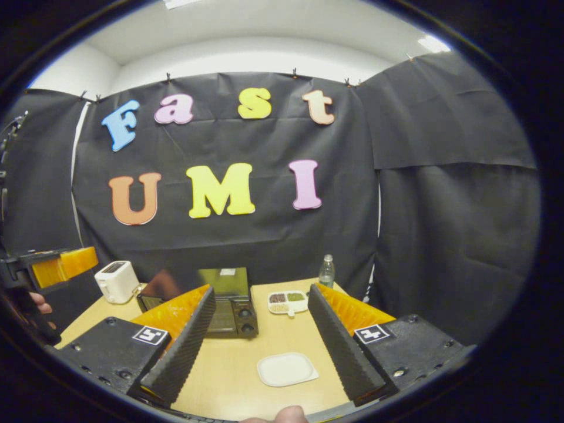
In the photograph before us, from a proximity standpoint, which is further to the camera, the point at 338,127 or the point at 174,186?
the point at 338,127

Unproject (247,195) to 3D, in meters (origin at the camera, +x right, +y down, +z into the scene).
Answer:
(-0.182, -0.095, 0.989)

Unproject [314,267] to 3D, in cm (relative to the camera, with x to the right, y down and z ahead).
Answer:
(19.7, 36.5, 104.8)

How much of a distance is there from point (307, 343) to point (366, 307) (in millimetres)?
511

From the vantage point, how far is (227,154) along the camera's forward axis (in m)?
0.950

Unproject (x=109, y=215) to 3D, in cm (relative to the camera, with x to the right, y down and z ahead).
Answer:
(-91.9, 1.9, 69.1)

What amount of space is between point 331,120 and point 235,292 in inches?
47.01

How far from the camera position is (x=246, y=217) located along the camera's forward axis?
0.982 meters

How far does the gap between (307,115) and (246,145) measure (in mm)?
460

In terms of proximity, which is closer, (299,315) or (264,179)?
(299,315)

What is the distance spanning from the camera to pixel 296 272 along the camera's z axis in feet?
3.364

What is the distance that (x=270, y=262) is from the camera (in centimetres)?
99.3

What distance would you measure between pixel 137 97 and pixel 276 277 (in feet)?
5.109

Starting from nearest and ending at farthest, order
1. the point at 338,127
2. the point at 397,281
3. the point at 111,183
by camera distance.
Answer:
the point at 111,183 < the point at 397,281 < the point at 338,127

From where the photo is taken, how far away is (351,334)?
74 mm

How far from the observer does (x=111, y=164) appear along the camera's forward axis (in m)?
0.689

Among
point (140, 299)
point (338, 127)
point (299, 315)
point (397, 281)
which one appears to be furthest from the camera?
point (338, 127)

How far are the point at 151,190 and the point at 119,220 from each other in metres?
0.275

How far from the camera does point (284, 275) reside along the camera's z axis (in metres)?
1.010

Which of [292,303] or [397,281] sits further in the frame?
[397,281]

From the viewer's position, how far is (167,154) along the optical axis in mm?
837

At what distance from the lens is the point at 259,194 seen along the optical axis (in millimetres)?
1003

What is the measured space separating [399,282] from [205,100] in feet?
5.394
